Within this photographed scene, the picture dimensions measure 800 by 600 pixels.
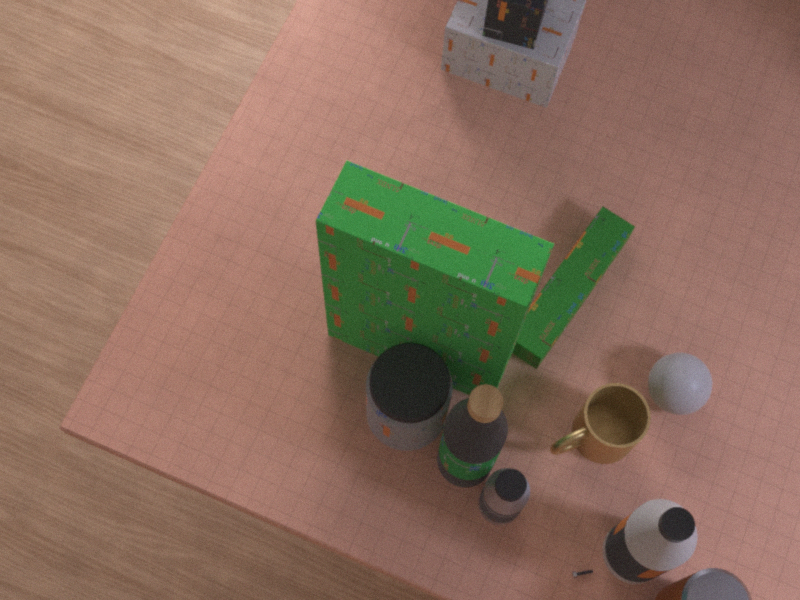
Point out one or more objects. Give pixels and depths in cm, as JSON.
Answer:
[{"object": "mug", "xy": [610, 422], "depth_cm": 118.4}, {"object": "box", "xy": [571, 285], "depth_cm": 120.4}]

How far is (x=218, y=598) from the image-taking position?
177.9cm

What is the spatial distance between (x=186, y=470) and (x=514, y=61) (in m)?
0.589

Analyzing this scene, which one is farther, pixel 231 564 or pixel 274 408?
pixel 231 564

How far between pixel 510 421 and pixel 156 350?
39.5 centimetres

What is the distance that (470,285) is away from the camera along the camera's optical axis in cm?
92.0

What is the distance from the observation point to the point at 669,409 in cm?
115.6

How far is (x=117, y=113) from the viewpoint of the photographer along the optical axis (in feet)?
6.866

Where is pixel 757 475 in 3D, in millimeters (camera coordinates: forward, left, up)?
(1172, -382, -188)

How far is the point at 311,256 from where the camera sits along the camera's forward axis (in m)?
1.249

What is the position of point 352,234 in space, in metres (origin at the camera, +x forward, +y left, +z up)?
(0.931, 0.040, 0.056)

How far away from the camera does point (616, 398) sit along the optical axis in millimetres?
1162

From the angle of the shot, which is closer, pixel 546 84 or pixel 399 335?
pixel 399 335

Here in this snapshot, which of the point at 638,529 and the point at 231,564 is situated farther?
the point at 231,564

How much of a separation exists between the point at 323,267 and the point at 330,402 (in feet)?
0.700

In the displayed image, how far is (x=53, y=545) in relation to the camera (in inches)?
70.95

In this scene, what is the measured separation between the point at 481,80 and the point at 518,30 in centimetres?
11.4

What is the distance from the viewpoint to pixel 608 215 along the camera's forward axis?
1235 mm
